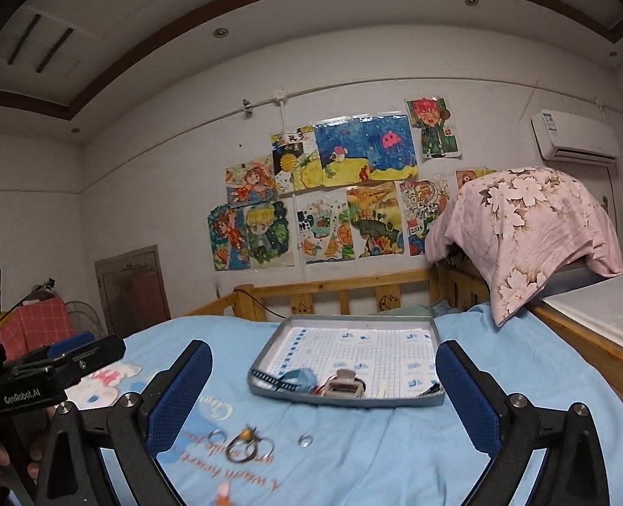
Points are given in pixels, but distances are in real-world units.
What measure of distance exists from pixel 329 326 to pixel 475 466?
18.67 inches

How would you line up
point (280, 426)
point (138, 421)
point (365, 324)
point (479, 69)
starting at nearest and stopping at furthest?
point (138, 421) < point (280, 426) < point (365, 324) < point (479, 69)

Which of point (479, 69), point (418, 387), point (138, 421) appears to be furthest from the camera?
point (479, 69)

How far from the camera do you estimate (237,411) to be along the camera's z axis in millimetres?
392

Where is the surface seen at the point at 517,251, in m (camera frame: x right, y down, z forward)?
(0.455, -0.009, 0.465)

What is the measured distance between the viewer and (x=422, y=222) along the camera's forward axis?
49.63 inches

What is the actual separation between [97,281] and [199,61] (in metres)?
2.002

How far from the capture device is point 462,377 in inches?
3.01

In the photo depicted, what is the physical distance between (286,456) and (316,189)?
124.0cm

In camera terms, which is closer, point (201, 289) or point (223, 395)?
point (223, 395)

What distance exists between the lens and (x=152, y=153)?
1598 millimetres

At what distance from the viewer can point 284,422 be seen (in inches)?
14.25

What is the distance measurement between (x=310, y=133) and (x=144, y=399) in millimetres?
1458

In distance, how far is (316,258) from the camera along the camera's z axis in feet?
4.572

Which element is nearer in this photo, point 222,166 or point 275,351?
point 275,351

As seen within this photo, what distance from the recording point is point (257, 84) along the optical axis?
138.8 cm

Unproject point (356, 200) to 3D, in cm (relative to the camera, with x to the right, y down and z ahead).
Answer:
(22.6, -26.9, 132.5)

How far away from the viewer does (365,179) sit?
51.42 inches

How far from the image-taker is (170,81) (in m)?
1.497

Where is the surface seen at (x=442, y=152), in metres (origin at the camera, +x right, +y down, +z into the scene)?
(0.671, -0.534, 1.206)

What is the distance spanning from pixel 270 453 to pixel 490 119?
1.698 meters

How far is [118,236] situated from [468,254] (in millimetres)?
2257
